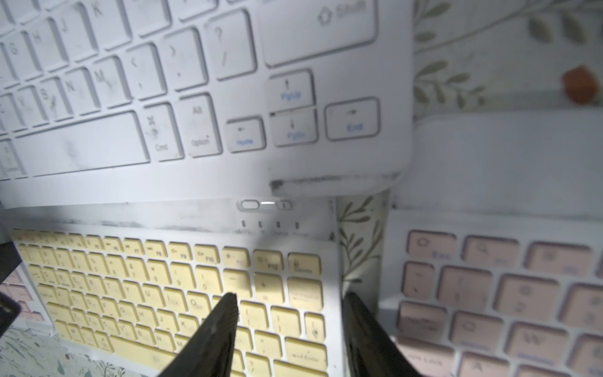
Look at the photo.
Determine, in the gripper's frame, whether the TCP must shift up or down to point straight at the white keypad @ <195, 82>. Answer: up
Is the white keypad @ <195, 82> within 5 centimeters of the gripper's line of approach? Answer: no
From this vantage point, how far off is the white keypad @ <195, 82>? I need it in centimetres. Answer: 7 centimeters
